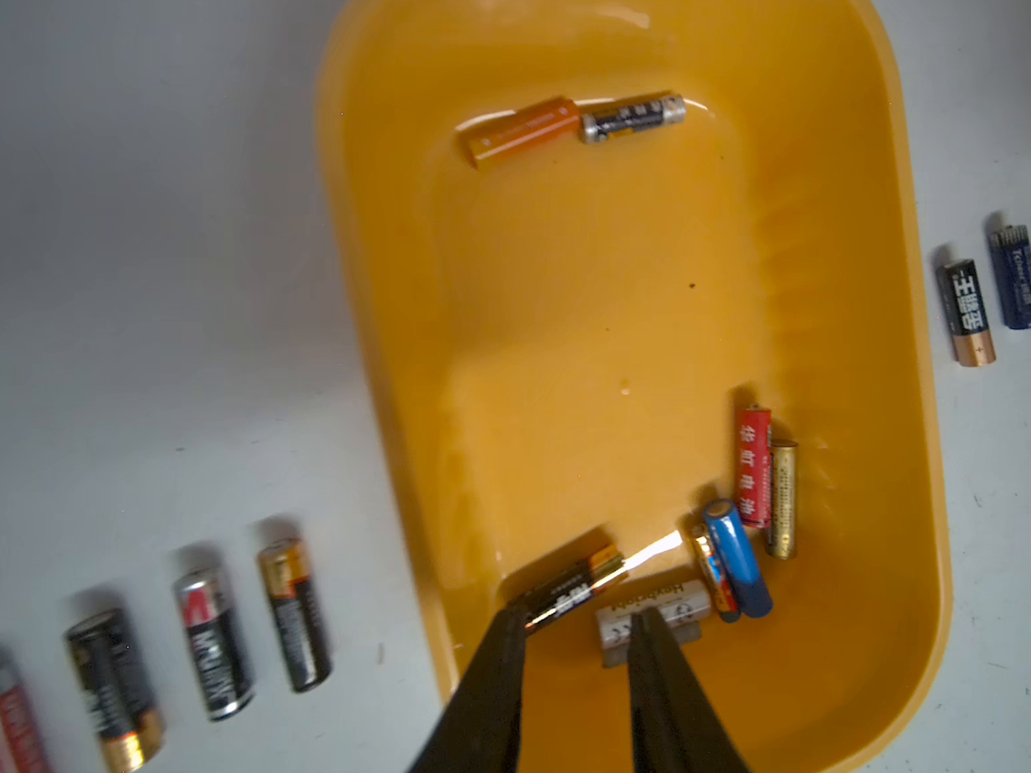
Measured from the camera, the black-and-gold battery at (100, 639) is 15 cm away.
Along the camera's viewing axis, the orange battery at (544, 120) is 17 cm out.
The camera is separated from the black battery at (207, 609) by 15 cm.
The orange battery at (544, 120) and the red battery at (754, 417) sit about 14 cm from each other.
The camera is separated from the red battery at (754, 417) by 19 cm.
